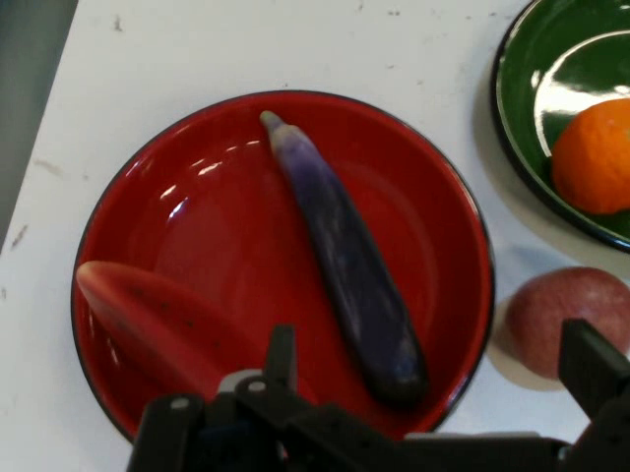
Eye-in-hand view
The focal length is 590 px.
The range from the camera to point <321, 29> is 45.5 centimetres.
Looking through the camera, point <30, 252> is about 40.3 centimetres away.
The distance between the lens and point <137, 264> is 38.6 centimetres.
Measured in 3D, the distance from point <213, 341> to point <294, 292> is 7.9 centimetres.
